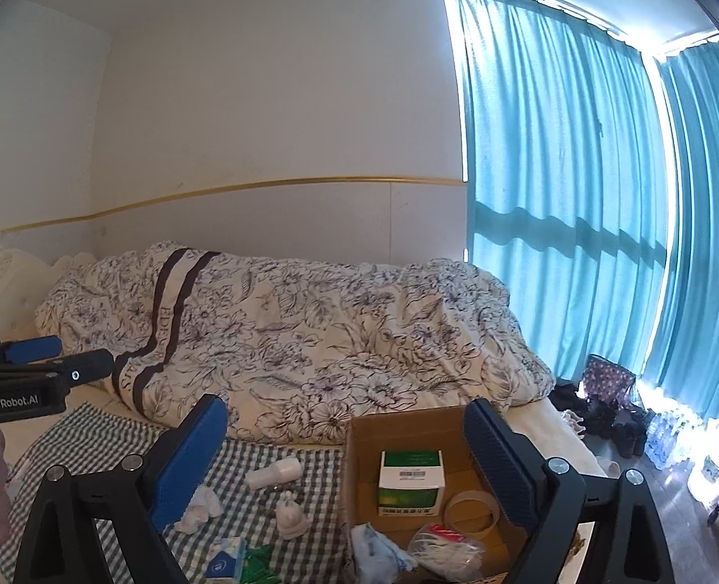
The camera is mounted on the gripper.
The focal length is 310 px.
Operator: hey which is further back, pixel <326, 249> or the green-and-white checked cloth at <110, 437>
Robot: pixel <326, 249>
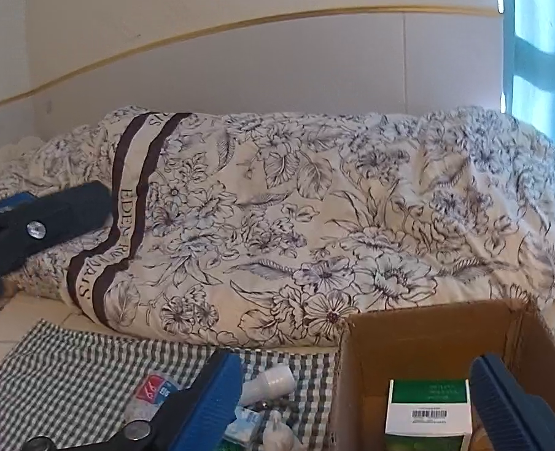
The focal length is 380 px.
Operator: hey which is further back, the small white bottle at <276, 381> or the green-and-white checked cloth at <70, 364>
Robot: green-and-white checked cloth
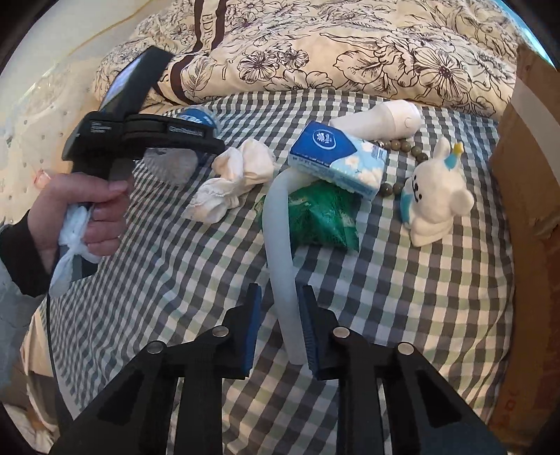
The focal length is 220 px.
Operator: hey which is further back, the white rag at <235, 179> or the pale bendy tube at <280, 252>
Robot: white rag
